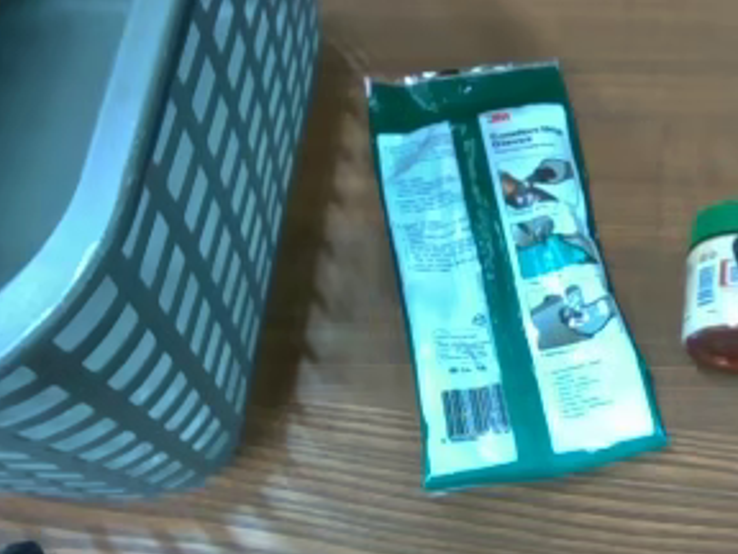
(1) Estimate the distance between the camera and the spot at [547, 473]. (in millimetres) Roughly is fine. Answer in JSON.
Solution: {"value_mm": 448}
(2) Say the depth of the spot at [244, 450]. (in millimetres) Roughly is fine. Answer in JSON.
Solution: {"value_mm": 495}
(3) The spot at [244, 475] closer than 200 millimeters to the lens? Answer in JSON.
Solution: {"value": false}
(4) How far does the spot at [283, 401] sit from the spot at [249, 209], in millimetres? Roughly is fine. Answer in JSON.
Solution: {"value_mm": 132}
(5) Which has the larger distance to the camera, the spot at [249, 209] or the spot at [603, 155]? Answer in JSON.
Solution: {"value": "spot at [603, 155]"}
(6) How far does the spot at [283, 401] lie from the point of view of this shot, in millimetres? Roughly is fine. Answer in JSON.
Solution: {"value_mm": 505}
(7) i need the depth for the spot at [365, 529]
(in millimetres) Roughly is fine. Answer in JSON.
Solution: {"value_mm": 463}
